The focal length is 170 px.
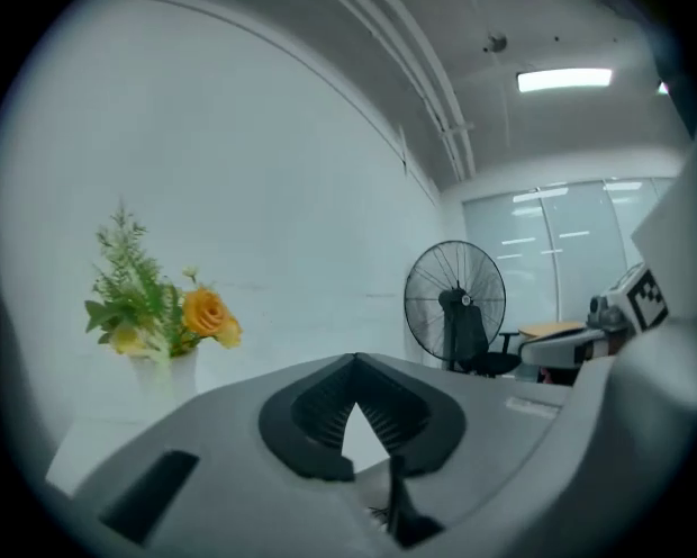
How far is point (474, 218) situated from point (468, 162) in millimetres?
721

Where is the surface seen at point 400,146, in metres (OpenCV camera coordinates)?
(0.448, -1.125, 1.188)

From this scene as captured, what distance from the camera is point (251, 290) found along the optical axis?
1.204ft

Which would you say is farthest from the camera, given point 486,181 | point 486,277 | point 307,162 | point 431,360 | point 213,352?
point 486,181

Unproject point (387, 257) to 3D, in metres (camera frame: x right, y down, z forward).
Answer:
(0.196, -0.111, 0.840)

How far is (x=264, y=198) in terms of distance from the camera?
39.2 cm

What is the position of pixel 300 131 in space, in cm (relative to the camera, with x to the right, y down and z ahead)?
(-16.8, -52.2, 46.9)

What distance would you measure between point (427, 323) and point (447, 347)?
24.6 cm

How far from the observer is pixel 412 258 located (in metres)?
1.083

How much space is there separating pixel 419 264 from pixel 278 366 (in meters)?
0.904

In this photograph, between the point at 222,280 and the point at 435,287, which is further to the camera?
the point at 435,287

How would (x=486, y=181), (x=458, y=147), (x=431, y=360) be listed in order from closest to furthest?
(x=431, y=360), (x=458, y=147), (x=486, y=181)

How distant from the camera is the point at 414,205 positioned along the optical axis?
1.215 meters

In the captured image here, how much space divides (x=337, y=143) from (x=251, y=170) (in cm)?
44.3

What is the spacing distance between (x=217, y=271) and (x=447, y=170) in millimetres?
2946

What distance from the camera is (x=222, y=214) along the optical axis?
31.5cm

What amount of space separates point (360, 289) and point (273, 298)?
351 millimetres

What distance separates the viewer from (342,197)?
24.16 inches

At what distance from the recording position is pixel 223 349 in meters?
0.308

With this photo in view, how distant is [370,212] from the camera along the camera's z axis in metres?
0.753

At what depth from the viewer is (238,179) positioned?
1.107 feet

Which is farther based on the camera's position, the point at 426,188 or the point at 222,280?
the point at 426,188

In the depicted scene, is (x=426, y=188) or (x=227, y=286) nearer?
(x=227, y=286)
